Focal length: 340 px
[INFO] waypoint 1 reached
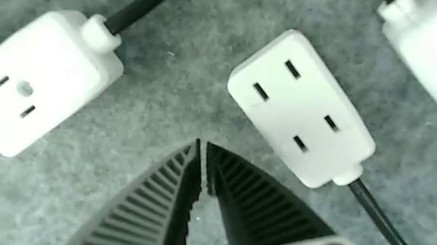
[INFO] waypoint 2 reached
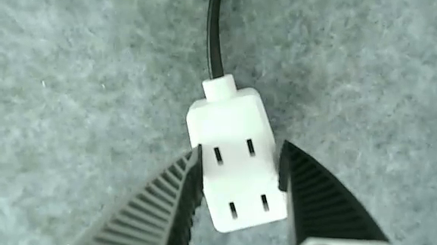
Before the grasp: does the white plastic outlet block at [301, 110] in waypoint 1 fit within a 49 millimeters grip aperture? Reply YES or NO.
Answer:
YES
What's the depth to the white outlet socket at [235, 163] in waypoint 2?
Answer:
117 millimeters
